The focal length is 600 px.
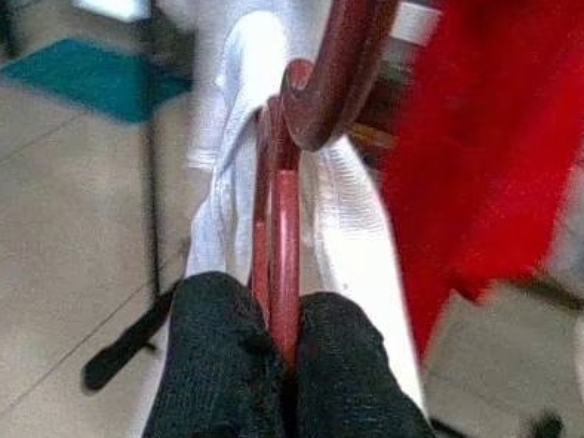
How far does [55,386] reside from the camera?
0.93 metres

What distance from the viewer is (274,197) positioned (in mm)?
96

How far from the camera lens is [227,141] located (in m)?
0.14

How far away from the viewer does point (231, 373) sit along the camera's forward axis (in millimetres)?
66

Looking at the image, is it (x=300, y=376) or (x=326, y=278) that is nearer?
(x=300, y=376)

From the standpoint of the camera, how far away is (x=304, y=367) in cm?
7.5

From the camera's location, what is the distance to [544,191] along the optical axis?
435 millimetres

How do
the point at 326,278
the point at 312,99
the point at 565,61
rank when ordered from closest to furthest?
the point at 312,99, the point at 326,278, the point at 565,61

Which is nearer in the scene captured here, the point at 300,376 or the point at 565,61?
the point at 300,376

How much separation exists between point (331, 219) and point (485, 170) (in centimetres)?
38.0

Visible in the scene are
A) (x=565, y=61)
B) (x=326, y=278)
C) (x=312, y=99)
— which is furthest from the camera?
(x=565, y=61)

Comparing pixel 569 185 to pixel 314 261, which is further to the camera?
pixel 569 185

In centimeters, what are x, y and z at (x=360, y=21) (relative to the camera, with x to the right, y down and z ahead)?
(0.7, -2.0, 6.2)

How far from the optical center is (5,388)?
35.84 inches

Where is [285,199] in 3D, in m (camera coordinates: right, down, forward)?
(-0.001, -0.003, 0.095)

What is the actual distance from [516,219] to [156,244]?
57.2cm

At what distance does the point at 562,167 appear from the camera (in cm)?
42.6

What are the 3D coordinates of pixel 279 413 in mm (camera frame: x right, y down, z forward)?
(-1, 22, 67)

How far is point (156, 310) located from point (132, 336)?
61mm

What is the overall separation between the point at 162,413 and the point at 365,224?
0.08 meters

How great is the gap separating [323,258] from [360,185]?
19 millimetres

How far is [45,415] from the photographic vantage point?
889 millimetres
